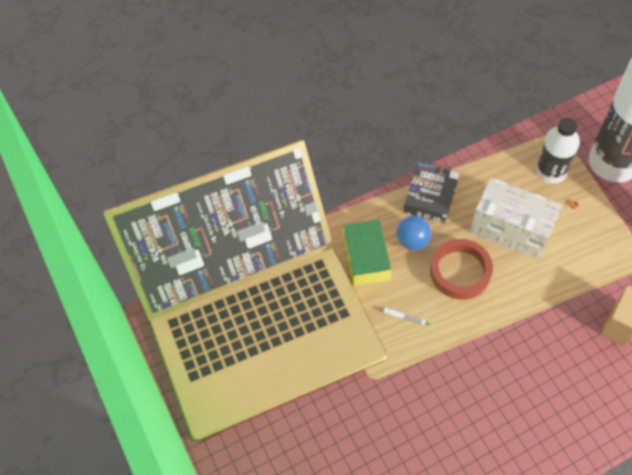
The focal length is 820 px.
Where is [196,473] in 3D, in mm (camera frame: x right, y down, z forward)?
(-171, 336, 1180)

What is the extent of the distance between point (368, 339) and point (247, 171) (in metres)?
0.316

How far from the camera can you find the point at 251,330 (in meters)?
1.274

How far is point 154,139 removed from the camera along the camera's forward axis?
2.637 metres

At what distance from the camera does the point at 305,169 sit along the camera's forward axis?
4.180 ft

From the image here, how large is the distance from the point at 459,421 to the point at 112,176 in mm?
1671

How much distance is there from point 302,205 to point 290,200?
0.070ft

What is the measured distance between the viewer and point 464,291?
128.1cm

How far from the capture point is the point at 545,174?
1.392m

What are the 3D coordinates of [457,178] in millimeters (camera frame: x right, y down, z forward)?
(240, -100, 1381)

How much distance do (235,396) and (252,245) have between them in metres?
0.234

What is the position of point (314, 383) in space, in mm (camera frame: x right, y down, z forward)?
(-2, 218, 1227)

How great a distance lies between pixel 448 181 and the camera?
1.379 m

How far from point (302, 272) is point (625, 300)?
0.501 m

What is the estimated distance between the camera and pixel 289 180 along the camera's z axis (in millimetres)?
1271

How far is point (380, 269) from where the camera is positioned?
128.8 centimetres

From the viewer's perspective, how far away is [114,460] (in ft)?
6.992

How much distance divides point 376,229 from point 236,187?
239mm
